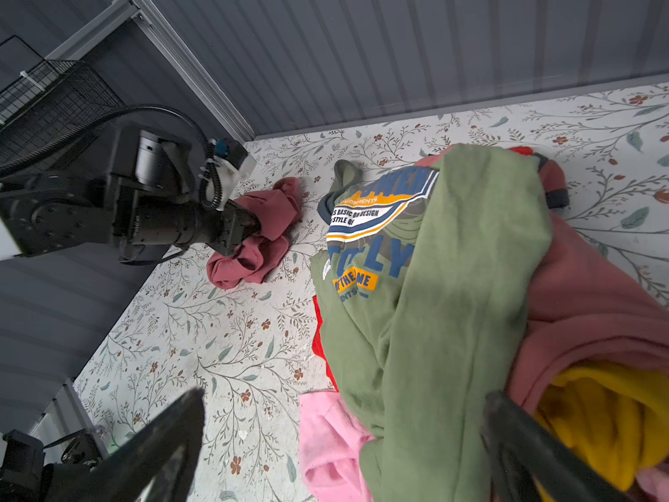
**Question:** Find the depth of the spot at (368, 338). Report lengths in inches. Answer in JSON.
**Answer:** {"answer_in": 8.6}

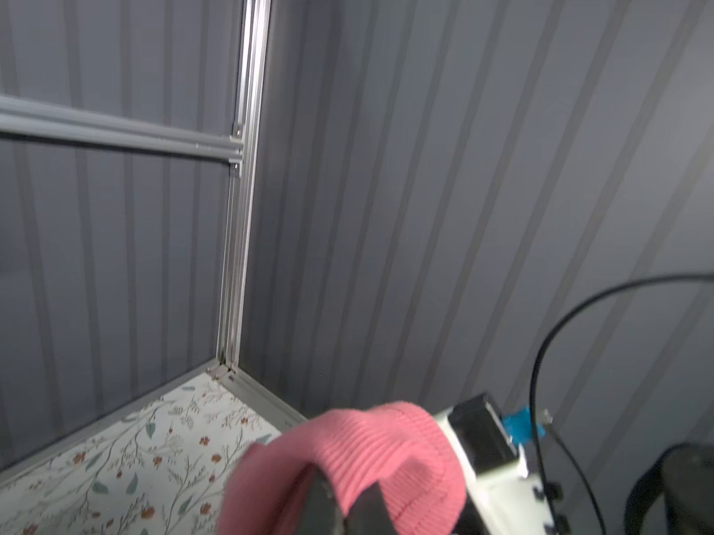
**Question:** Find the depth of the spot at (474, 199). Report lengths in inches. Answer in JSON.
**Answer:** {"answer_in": 16.3}

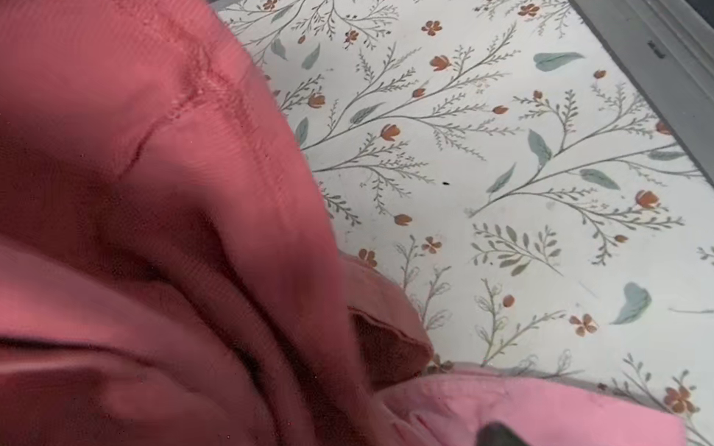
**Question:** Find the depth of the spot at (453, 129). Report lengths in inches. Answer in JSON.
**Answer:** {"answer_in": 16.1}

